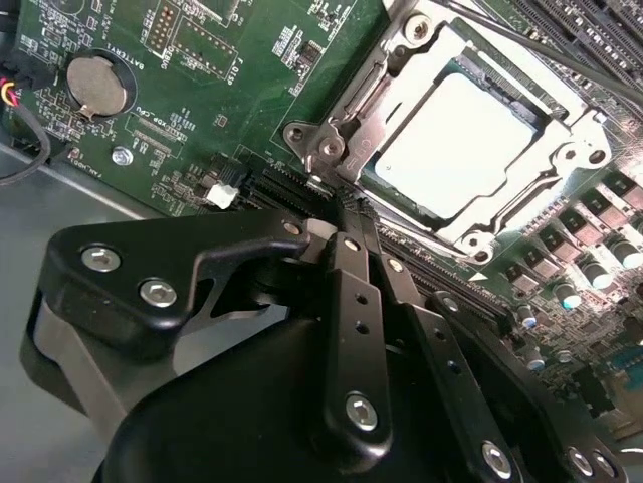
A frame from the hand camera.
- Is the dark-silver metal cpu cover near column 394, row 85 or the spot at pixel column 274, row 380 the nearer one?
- The spot at pixel column 274, row 380.
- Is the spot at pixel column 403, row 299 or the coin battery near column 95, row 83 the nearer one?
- The spot at pixel column 403, row 299.
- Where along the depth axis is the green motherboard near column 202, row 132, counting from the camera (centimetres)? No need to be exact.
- Roughly 15 centimetres.
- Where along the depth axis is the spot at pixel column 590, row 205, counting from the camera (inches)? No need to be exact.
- Roughly 6 inches.
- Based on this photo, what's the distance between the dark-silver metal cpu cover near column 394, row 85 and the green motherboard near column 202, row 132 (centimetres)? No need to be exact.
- Roughly 7 centimetres.
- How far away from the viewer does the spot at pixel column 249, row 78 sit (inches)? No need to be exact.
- Roughly 5 inches.
